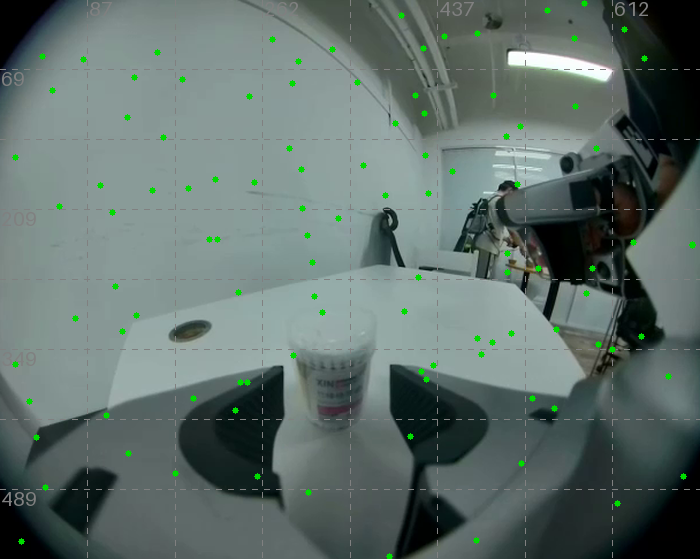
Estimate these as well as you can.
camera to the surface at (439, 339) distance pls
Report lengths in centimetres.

20.9 centimeters

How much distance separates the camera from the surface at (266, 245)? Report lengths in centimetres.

63.4 centimeters

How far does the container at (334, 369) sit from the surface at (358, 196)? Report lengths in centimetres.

117.4 centimeters

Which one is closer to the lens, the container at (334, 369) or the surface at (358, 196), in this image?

The container at (334, 369)

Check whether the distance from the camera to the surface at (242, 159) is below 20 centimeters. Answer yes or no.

No

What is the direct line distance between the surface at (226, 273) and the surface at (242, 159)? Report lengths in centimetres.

41.1 centimeters

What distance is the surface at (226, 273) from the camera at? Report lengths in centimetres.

52.0 centimeters

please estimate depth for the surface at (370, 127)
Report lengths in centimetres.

108.0 centimeters

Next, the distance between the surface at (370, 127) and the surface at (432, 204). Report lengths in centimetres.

173.1 centimeters

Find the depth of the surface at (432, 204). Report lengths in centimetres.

241.9 centimeters

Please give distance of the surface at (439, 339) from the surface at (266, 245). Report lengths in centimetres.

65.0 centimeters

